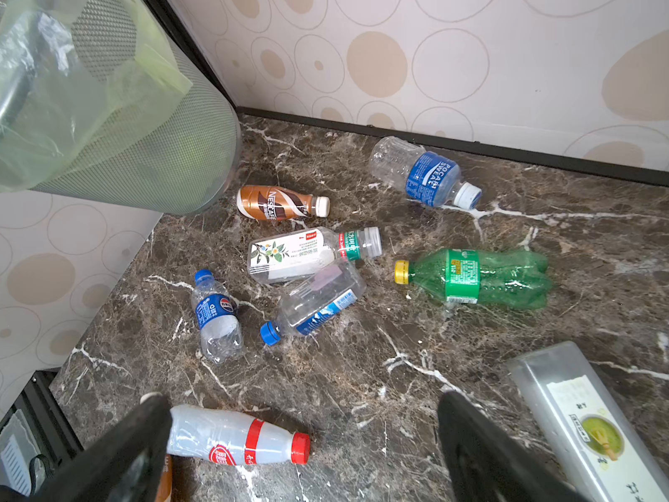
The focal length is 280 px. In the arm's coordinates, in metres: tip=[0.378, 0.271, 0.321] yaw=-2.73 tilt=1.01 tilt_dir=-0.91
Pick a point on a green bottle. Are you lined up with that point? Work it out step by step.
Green bottle: at (464, 276)
Going straight down, the gripper lands at: (391, 409)
Gap right in the image ≈ 0.106 m
Gap up in the image ≈ 0.125 m
Image right, in the arm's axes = (cos(yaw), sin(yaw)) = (cos(-2.73), sin(-2.73)) = (-0.916, -0.400)
Image up, in the arm's axes = (-sin(yaw), cos(yaw)) = (0.400, -0.916)
Move = gap right * image right + gap up * image up = 0.106 * (-0.916, -0.400) + 0.125 * (0.400, -0.916) = (-0.047, -0.157) m
Goal = tip + move = (0.378, 0.271) + (-0.047, -0.157) = (0.331, 0.114) m
Distance to move = sqrt((-0.047)^2 + (-0.157)^2) = 0.164 m
Lined up (within 0.02 m)? 0.164 >= 0.02, so no
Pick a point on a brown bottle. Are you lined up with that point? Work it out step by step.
Brown bottle: at (263, 203)
Going straight down, the gripper lands at: (391, 409)
Gap right in the image ≈ -0.162 m
Gap up in the image ≈ 0.293 m
Image right, in the arm's axes = (cos(yaw), sin(yaw)) = (cos(-2.73), sin(-2.73)) = (-0.916, -0.400)
Image up, in the arm's axes = (-sin(yaw), cos(yaw)) = (0.400, -0.916)
Move = gap right * image right + gap up * image up = -0.162 * (-0.916, -0.400) + 0.293 * (0.400, -0.916) = (0.266, -0.204) m
Goal = tip + move = (0.378, 0.271) + (0.266, -0.204) = (0.644, 0.067) m
Distance to move = sqrt(0.266^2 + (-0.204)^2) = 0.335 m
Lined up (within 0.02 m)? 0.335 >= 0.02, so no
